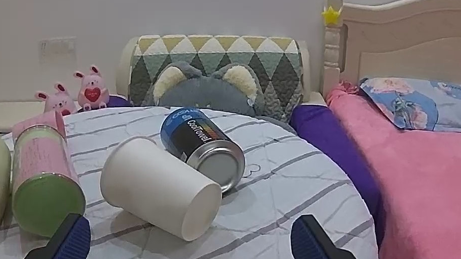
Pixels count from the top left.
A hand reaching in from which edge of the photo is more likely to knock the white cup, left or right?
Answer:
Left.
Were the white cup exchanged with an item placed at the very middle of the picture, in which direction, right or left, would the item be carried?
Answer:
Left.
